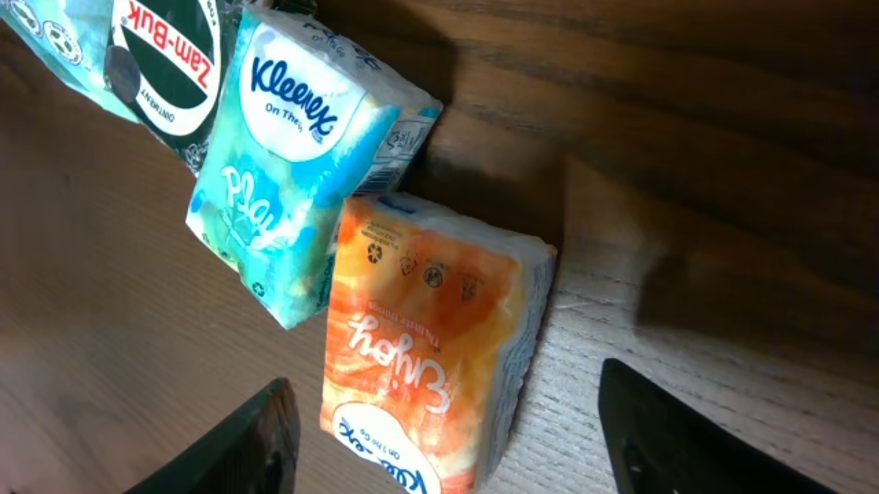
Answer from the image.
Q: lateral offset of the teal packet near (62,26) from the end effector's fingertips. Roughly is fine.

Left by 13 cm

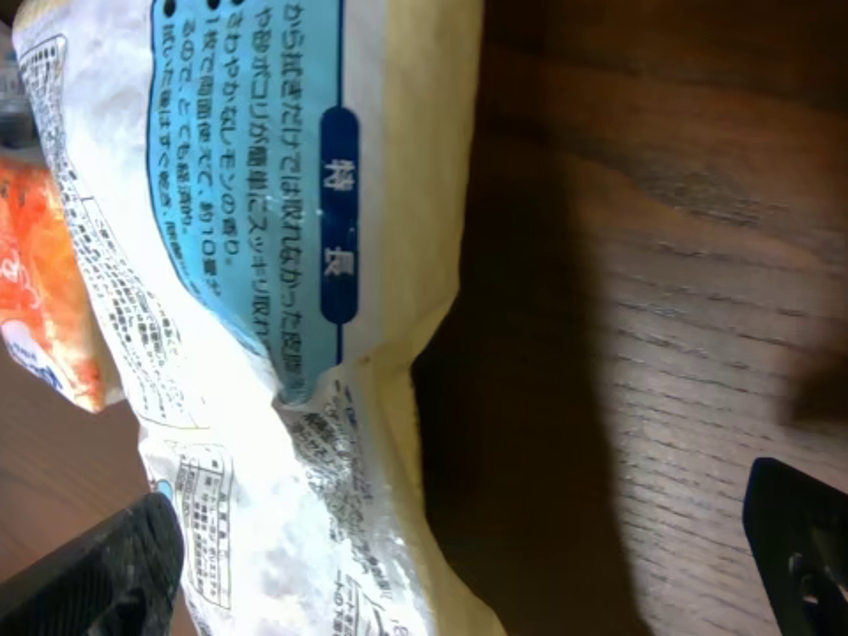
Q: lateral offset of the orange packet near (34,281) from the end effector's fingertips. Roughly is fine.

Left by 11 cm

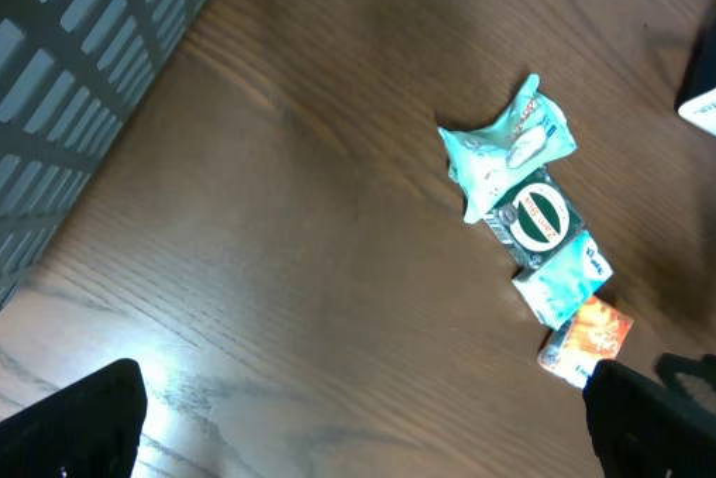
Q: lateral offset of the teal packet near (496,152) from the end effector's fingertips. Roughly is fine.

Right by 10 cm

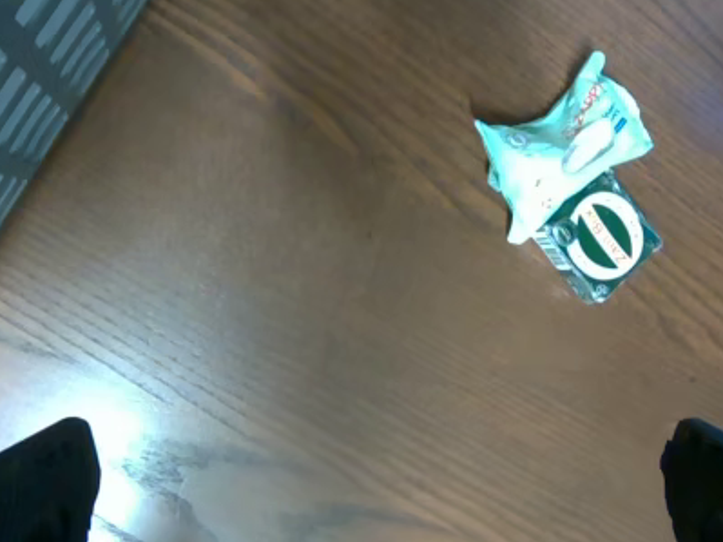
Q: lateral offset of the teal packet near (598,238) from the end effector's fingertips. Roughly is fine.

Right by 14 cm

